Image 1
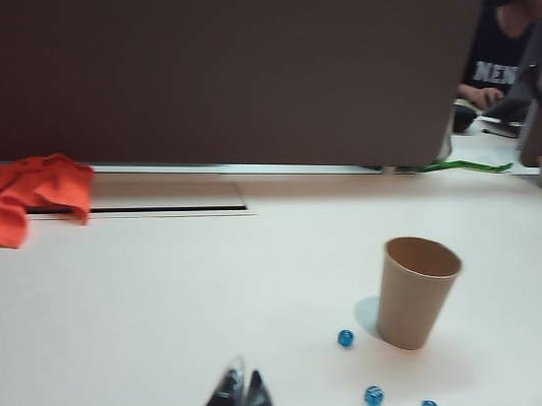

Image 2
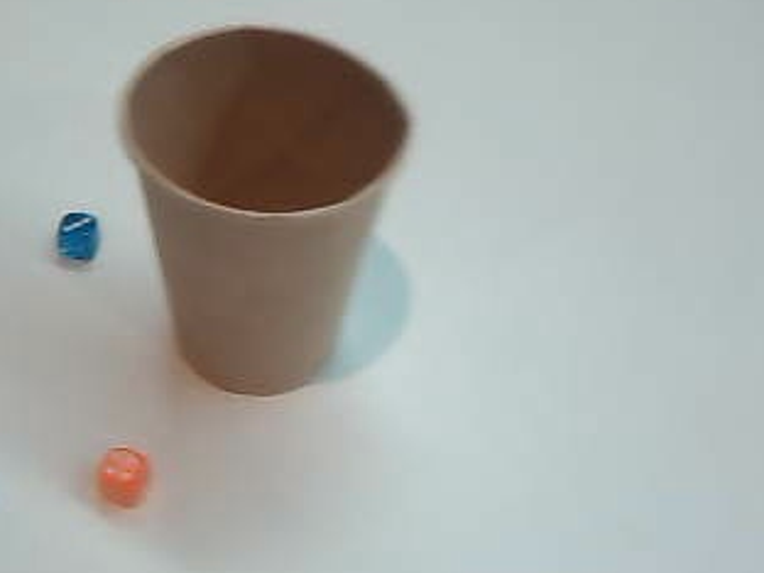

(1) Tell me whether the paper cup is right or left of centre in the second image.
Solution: left
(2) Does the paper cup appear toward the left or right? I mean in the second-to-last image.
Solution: right
